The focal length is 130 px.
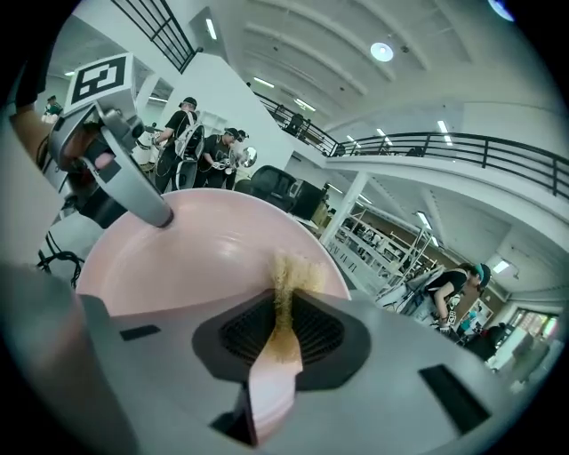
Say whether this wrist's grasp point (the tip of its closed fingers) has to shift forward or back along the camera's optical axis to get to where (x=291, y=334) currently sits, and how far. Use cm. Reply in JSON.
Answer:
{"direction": "back", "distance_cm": 2.4}

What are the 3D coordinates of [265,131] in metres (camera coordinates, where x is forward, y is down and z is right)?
(3.106, -2.382, -0.500)

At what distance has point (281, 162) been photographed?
11.827ft

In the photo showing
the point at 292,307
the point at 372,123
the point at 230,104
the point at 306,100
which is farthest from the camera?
the point at 306,100

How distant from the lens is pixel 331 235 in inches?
143.96

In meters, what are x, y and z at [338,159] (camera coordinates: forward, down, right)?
(4.386, -2.281, 1.948)

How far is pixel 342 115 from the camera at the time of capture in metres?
5.06

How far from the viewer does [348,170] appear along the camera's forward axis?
3.86 metres

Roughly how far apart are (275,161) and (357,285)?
3.87 metres

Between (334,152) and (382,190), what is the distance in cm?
263.0

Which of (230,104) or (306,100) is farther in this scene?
(306,100)

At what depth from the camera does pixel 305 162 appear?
5.64 meters

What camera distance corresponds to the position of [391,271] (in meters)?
1.87

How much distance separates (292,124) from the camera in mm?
4479

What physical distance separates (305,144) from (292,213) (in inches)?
162.93

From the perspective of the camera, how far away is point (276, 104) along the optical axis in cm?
399.6

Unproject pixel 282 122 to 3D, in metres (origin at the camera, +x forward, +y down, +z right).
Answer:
(4.356, -3.793, -0.080)

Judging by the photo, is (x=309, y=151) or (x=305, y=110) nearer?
(x=309, y=151)

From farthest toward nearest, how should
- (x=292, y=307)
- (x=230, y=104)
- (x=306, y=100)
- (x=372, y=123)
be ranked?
(x=306, y=100)
(x=372, y=123)
(x=230, y=104)
(x=292, y=307)

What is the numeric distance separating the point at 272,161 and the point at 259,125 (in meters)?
1.01

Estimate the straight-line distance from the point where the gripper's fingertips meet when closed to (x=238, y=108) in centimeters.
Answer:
405.5

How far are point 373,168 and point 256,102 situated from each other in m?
3.42

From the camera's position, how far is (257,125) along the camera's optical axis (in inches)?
117.42

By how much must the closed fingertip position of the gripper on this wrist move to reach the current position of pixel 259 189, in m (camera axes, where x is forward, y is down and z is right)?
(0.758, -0.271, -0.161)

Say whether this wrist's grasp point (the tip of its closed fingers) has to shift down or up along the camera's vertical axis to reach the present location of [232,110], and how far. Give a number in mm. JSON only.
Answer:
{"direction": "up", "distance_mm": 2876}

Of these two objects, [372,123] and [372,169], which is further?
[372,123]

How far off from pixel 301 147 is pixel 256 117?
7.628 ft
